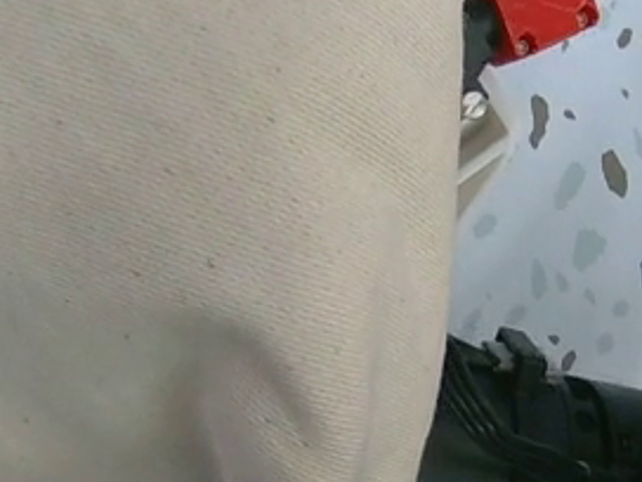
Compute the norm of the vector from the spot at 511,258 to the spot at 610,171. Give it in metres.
My estimate is 0.065 metres.
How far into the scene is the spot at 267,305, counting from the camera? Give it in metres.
The spot at 267,305 sits about 0.125 metres away.
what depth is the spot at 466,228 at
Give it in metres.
The spot at 466,228 sits about 0.325 metres away.
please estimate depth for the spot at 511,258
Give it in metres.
0.337 metres.
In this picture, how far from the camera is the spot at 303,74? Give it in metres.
Around 0.131 metres.
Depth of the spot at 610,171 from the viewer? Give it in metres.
Maybe 0.369 metres.
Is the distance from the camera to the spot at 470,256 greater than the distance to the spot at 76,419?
yep
